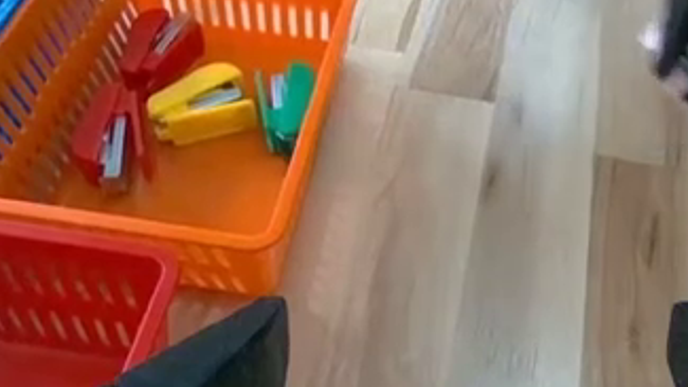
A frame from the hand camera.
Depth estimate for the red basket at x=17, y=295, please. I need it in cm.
roughly 21.5cm
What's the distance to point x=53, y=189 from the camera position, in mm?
roughly 265mm
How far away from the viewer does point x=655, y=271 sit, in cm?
roughly 24.2cm
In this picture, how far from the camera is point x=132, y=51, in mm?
roughly 291mm
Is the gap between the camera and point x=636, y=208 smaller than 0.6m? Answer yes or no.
yes
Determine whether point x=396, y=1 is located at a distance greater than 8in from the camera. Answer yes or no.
yes
